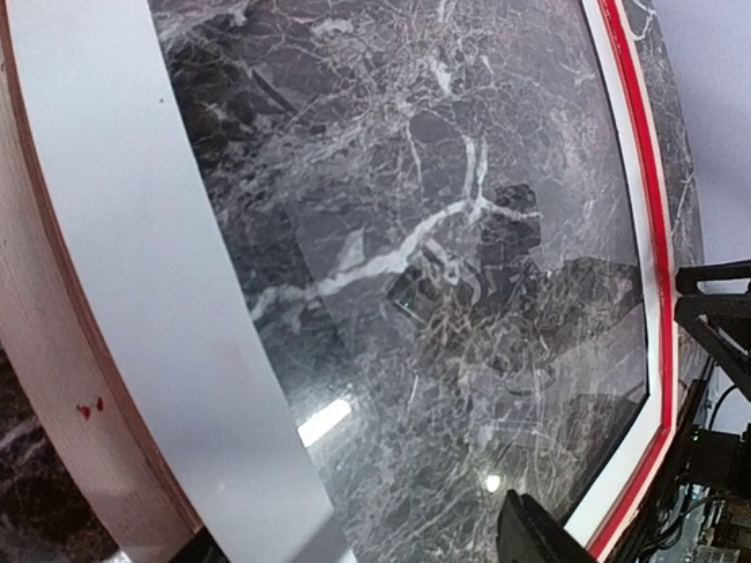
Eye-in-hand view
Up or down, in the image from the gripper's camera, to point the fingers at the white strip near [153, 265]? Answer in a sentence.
For the fingers to point right at the white strip near [153, 265], the wrist-cam view says move up.
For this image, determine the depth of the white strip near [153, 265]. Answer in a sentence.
The white strip near [153, 265] has a depth from the camera of 7.1 centimetres.
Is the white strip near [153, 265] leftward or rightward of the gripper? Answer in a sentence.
For alignment with the white strip near [153, 265], the direction of travel is left.
